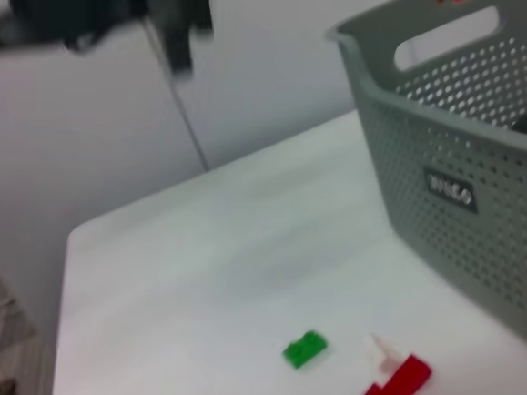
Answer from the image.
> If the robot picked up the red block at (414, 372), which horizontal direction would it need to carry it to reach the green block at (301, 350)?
left
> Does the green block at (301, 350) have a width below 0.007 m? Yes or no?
no
